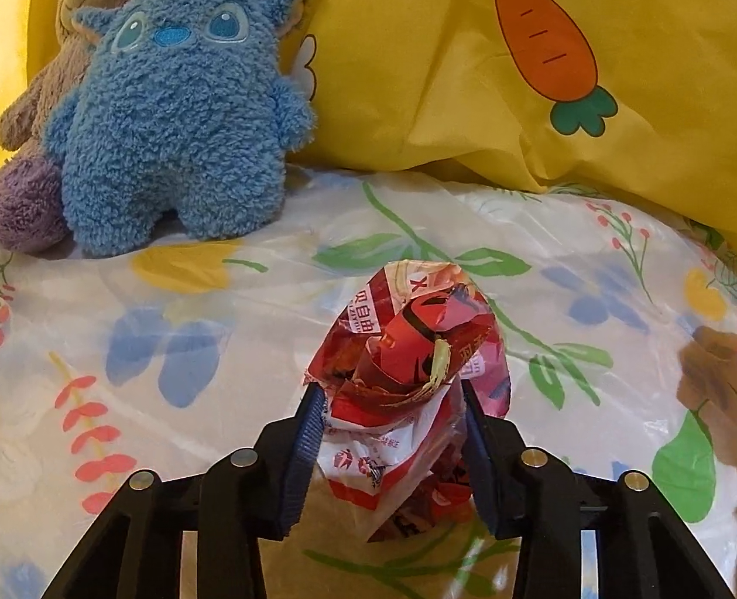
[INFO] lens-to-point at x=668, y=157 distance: 22cm
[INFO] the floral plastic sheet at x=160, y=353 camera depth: 15cm
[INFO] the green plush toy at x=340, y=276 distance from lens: not in this picture
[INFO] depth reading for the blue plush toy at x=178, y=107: 16cm
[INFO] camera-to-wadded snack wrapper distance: 9cm
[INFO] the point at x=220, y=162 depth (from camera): 19cm
